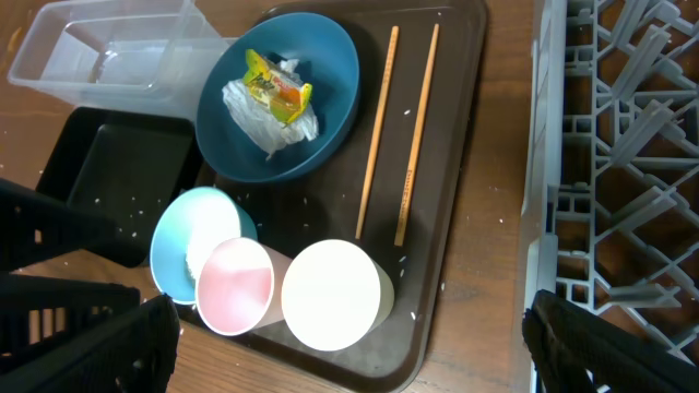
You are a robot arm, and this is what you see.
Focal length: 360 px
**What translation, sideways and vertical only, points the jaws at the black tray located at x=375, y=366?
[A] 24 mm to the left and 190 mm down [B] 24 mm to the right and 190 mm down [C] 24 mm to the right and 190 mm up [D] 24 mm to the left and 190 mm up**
[B] 24 mm to the right and 190 mm down

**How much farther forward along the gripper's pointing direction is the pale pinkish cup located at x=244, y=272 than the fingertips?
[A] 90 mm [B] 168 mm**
[B] 168 mm

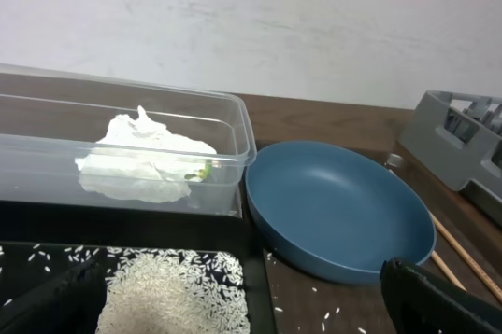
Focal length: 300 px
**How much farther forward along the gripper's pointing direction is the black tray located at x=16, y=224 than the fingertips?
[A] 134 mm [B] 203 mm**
[A] 134 mm

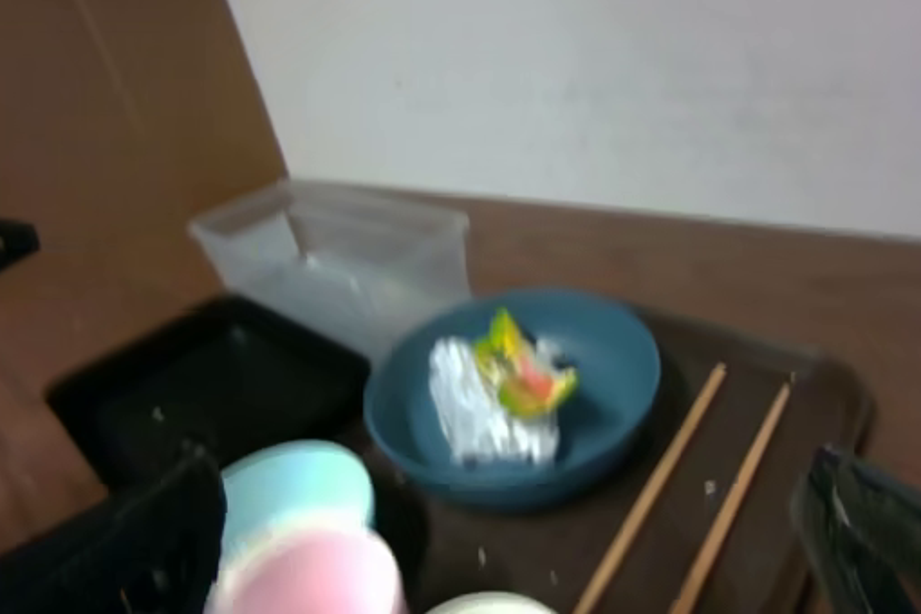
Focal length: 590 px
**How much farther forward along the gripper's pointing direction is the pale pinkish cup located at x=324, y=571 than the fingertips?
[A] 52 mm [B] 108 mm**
[B] 108 mm

